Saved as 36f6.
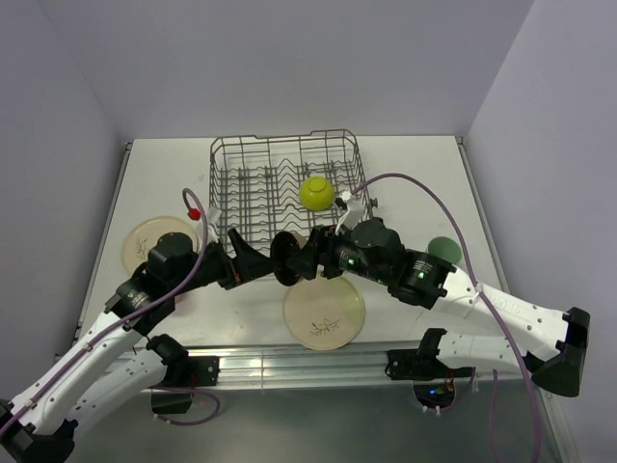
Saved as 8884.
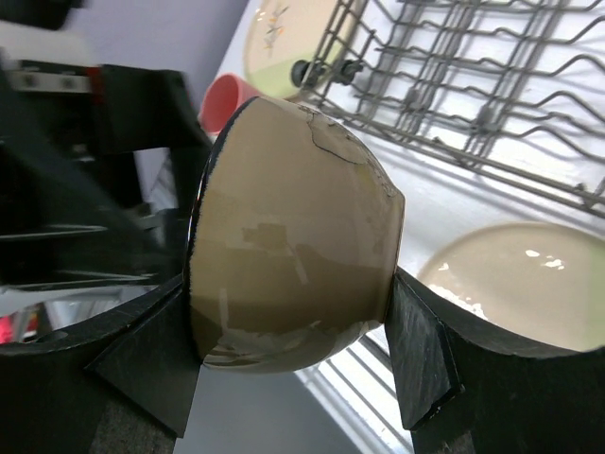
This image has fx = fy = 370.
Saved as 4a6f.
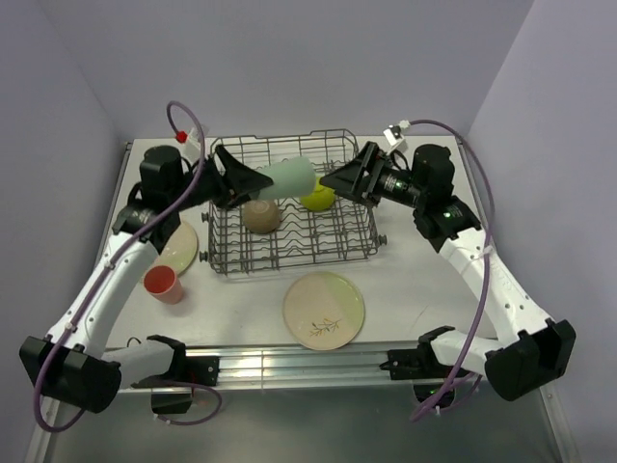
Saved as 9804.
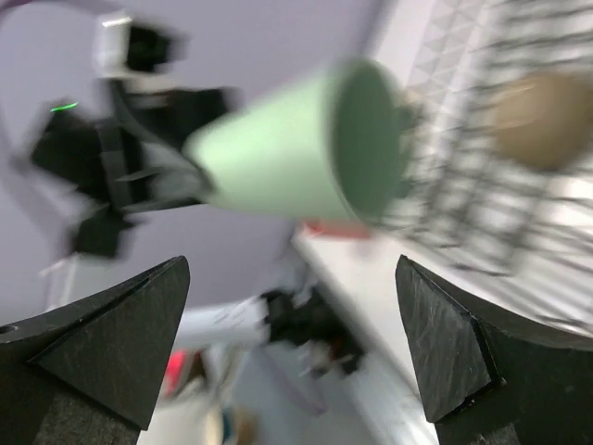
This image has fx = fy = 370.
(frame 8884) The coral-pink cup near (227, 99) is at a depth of 485 millimeters.
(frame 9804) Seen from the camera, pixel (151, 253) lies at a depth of 806 millimeters.
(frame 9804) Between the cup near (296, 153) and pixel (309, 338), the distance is 522 millimeters.
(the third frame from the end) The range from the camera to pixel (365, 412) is 386 millimeters.
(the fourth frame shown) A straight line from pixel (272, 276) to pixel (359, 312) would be 370 millimeters long.
